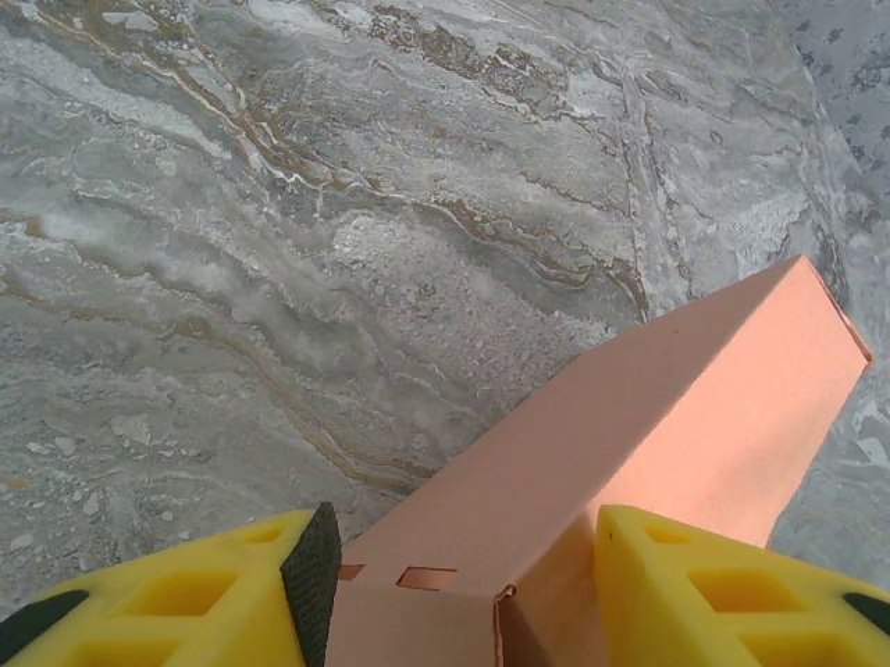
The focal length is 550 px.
Aligning the TCP with the salmon-orange thin-cardboard paper box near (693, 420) requires a shift to the right.
